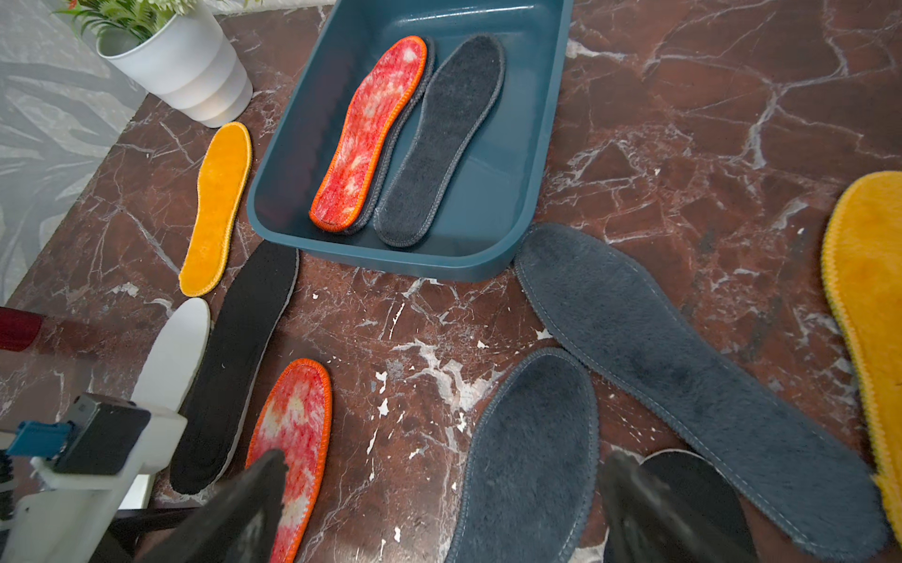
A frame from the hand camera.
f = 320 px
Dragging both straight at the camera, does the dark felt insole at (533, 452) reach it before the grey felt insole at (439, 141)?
yes

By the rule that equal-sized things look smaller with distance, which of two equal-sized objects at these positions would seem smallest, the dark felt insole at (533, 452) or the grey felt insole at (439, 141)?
the grey felt insole

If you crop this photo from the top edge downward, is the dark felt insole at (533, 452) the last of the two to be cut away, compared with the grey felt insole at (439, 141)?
yes

